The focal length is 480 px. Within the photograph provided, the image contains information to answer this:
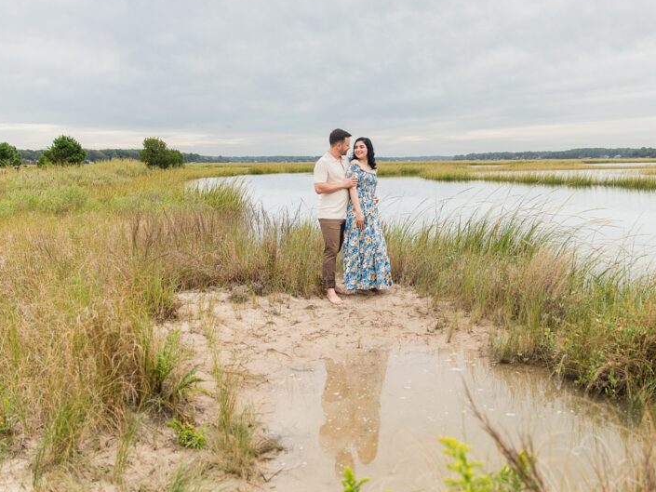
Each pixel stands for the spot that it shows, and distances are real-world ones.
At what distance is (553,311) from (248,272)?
12.9 ft

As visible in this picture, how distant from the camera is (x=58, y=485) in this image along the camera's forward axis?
2.69 m

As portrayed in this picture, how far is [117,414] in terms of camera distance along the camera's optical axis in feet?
10.5

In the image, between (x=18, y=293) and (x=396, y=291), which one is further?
(x=396, y=291)

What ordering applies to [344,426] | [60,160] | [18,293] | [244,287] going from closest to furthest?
[344,426]
[18,293]
[244,287]
[60,160]

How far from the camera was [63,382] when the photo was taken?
311cm

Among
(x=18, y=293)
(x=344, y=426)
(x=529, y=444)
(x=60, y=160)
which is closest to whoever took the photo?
(x=529, y=444)

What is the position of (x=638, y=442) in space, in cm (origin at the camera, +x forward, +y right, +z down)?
(260, 172, 108)

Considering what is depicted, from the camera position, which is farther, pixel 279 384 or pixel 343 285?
pixel 343 285

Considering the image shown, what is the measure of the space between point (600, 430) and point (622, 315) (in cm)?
132

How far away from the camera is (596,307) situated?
16.2ft

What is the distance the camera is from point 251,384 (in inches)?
158

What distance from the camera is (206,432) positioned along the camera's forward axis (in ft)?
10.5

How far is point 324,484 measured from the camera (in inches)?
112

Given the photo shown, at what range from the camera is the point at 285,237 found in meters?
8.48

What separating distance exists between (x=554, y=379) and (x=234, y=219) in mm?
9079

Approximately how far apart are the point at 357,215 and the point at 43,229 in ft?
19.1

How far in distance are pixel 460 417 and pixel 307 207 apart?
786cm

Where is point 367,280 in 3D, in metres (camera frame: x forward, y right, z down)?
(6.38, 0.53, 0.45)

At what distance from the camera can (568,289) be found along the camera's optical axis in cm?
551

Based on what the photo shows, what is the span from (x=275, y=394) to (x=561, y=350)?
2.42 metres

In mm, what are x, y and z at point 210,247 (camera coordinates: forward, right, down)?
(7627, -1783, 19)

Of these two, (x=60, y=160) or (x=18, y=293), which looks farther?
(x=60, y=160)
